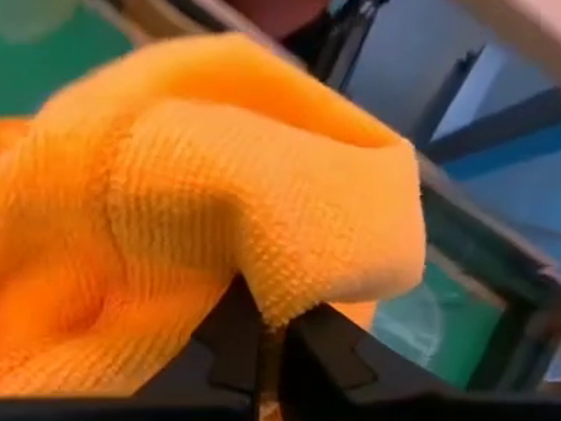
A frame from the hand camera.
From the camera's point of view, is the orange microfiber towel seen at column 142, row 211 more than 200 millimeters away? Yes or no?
no
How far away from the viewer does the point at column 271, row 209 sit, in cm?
9.3 centimeters
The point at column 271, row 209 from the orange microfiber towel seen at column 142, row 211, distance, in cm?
2.7 centimeters
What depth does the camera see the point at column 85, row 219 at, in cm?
10.0 centimeters
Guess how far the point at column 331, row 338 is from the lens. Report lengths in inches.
2.9 inches
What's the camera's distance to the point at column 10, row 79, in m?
0.209 meters
